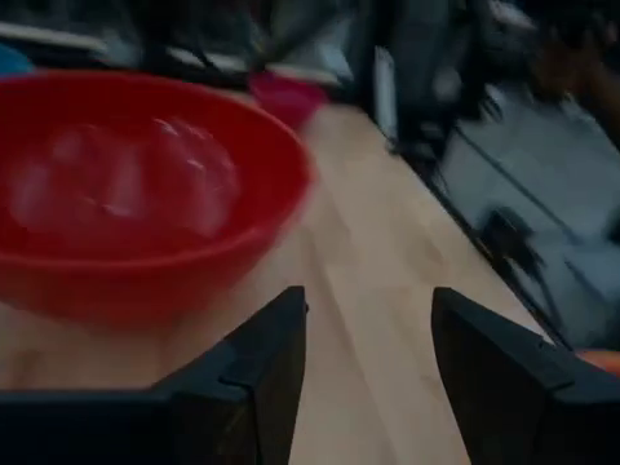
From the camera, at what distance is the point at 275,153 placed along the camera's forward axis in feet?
1.132

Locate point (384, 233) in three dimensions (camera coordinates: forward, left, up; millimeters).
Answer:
(467, -85, -1)

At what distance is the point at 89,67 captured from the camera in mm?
668

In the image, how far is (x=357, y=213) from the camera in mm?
490

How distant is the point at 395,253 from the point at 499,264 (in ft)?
0.392

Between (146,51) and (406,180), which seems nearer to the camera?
(406,180)

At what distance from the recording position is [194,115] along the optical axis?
38.6 cm

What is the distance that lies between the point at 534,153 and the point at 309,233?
3840 mm

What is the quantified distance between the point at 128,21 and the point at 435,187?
535mm

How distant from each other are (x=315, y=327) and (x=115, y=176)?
0.210m

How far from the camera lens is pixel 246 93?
736mm

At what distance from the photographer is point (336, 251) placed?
0.423 m

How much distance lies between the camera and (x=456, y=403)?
89mm

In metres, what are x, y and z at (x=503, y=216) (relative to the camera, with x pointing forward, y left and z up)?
(0.441, -0.211, 0.018)

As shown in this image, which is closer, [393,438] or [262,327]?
[262,327]

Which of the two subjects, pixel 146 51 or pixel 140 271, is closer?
pixel 140 271

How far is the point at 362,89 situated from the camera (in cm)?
79.6
